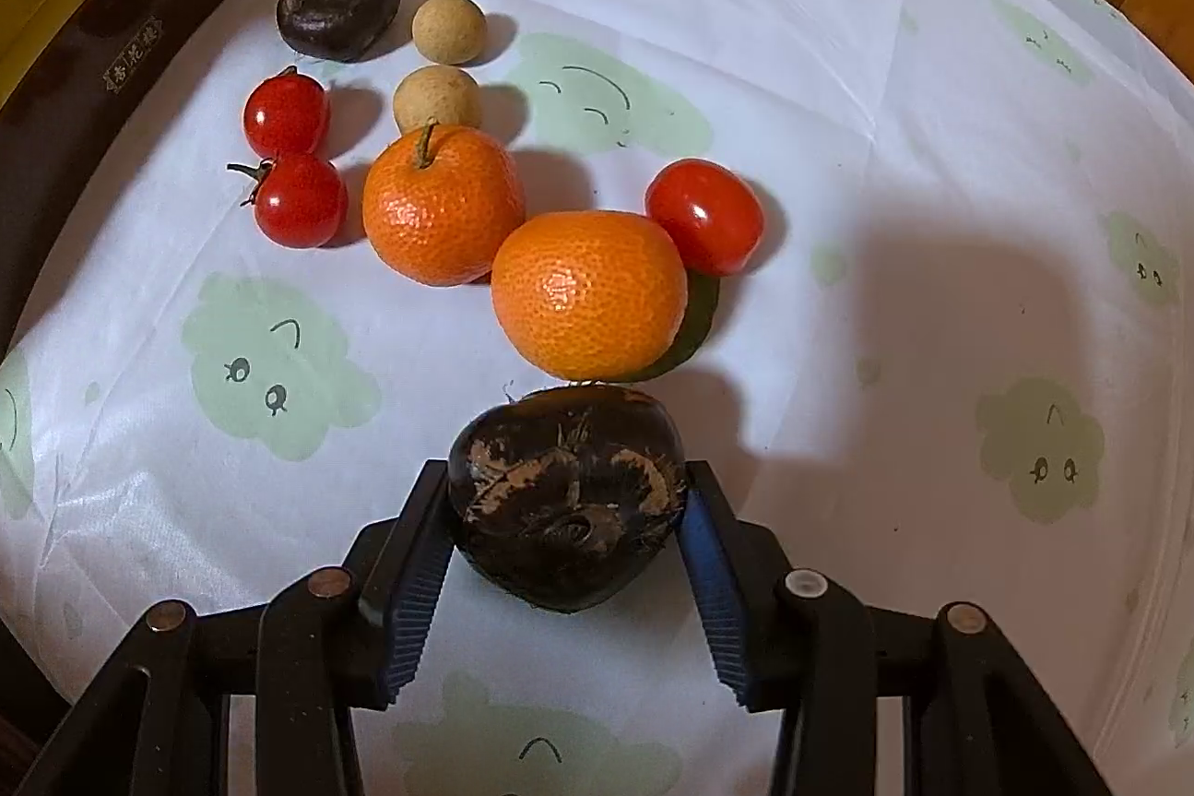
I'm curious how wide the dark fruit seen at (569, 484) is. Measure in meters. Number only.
0.044
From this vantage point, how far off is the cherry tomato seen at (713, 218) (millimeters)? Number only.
130
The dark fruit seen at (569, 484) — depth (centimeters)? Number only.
9.5
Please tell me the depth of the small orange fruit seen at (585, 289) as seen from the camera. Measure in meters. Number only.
0.110
